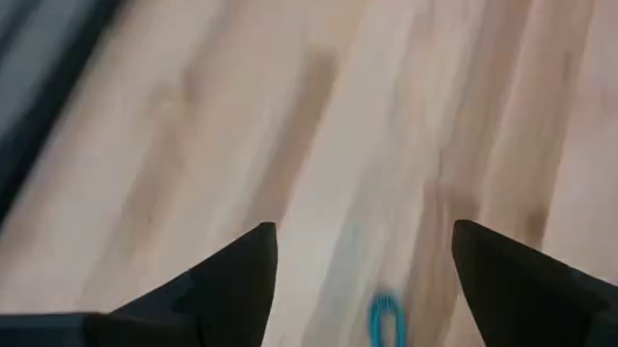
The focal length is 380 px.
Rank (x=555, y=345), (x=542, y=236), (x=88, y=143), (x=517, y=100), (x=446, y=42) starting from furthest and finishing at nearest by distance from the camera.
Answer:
(x=88, y=143)
(x=446, y=42)
(x=517, y=100)
(x=542, y=236)
(x=555, y=345)

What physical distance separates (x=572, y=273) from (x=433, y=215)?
0.642 feet

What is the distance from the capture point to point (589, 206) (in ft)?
0.800

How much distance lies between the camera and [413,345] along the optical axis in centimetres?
24.4

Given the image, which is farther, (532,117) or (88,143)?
(88,143)

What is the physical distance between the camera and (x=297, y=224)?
278mm

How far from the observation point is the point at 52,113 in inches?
13.13

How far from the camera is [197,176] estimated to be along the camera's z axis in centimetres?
30.3

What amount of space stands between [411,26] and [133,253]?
11.06 inches

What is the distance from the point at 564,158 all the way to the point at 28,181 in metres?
0.420

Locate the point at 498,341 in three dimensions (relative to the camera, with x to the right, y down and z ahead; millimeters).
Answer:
(42, 37, 81)

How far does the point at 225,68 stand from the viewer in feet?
1.057

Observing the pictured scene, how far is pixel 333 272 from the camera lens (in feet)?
0.870

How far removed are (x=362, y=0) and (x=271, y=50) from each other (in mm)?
87

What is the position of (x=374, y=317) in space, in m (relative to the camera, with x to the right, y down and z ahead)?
(0.044, 0.096, 0.252)

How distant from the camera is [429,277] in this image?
0.253m

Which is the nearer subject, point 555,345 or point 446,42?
point 555,345
